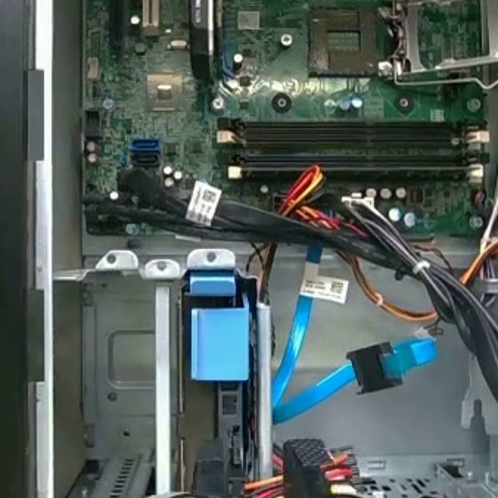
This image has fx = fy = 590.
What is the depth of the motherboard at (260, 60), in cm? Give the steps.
Actual size: about 23.4 cm
Opposite edges: (84, 60), (469, 60)
Size in the image = 469 - 84 = 385 px
Depth = focal length * actual size / size in the image = 590 * 23.4 / 385 = 35.9 cm
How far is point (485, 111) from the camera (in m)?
0.365
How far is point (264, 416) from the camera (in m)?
0.223
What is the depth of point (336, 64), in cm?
35.7
